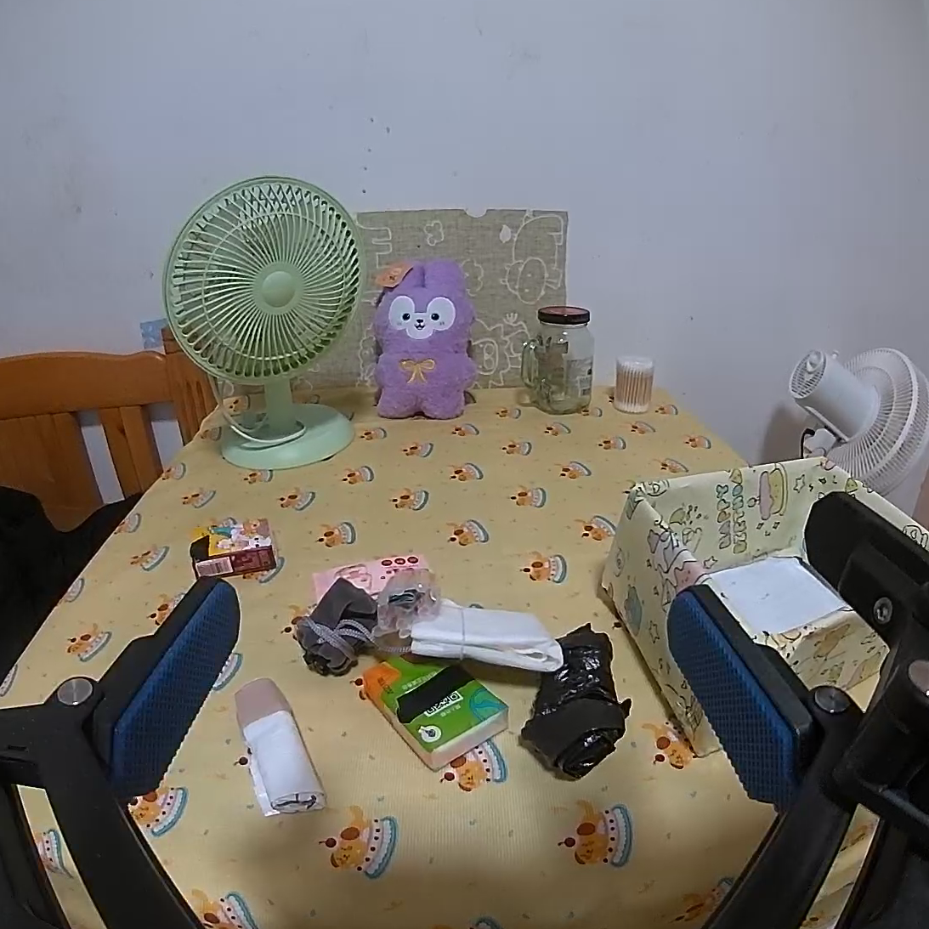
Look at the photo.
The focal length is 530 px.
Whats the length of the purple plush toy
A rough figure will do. About 23 centimeters.
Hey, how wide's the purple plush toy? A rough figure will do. About 14 centimeters.
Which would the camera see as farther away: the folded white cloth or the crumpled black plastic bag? The folded white cloth.
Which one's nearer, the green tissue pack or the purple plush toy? The green tissue pack.
